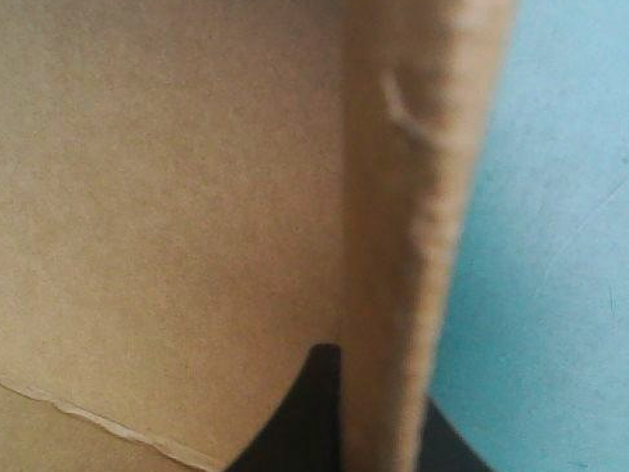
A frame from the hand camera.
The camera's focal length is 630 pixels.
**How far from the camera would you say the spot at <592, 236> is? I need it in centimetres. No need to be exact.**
25

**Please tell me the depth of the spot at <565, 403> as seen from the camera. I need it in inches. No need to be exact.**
10

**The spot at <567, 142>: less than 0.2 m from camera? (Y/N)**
N.

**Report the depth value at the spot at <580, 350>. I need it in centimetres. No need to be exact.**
25

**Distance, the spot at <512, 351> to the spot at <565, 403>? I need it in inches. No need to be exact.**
1

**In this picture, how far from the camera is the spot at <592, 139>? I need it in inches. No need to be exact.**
10

